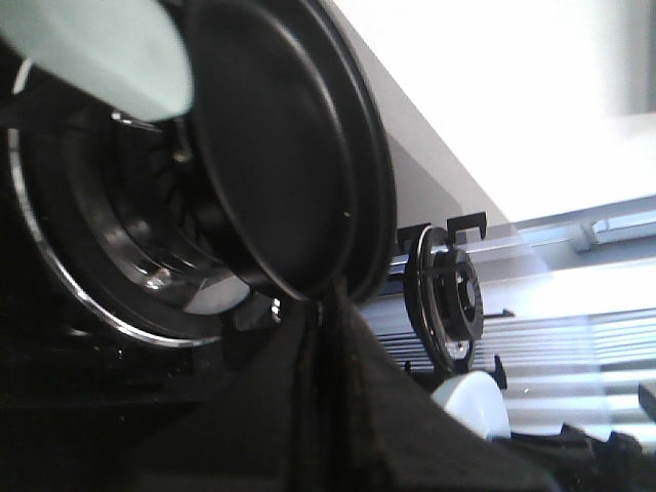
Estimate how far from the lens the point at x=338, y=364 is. Roughly 94mm.
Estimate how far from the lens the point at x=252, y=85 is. Roughly 256mm.
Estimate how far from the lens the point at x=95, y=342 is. Roughly 213mm.
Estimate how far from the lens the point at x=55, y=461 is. Roughly 189mm.
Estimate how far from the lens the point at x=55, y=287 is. Roughly 203mm.
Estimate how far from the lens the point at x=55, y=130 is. Roughly 199mm.
